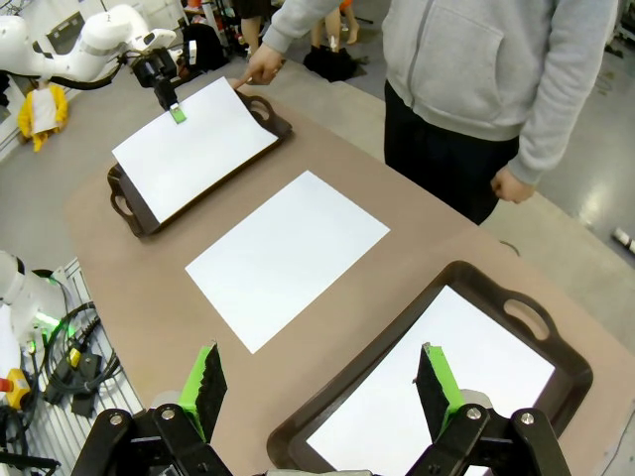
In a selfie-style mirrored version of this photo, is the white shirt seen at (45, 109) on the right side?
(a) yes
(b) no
(a) yes
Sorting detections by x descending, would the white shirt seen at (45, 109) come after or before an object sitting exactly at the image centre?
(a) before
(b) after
(b) after
